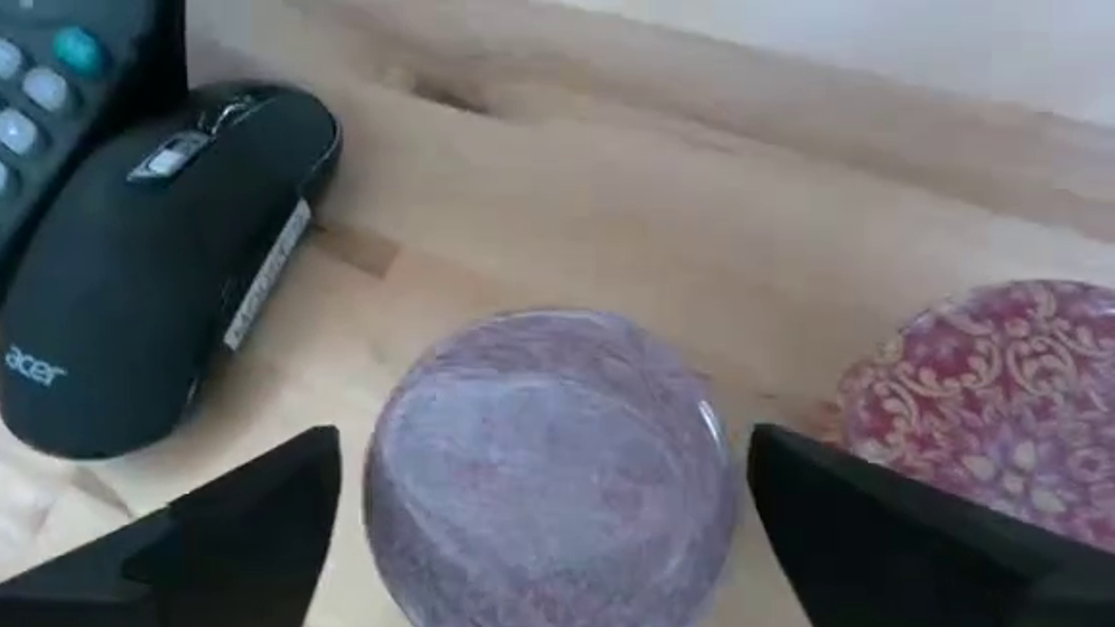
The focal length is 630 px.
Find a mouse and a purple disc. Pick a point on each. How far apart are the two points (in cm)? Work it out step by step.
Mouse: at (151, 251), depth ≈ 15.1 cm
Purple disc: at (544, 481), depth ≈ 9.7 cm
Difference across the image ≈ 10.1 cm
Depth difference = 15.1 − 9.7 = 5.4 cm
Total distance = √(difference across the image² + depth difference²) = √(10.1² + 5.4²) = 11.5 cm
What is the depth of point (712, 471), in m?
0.10
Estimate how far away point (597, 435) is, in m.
0.10
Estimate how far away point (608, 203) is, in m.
0.16
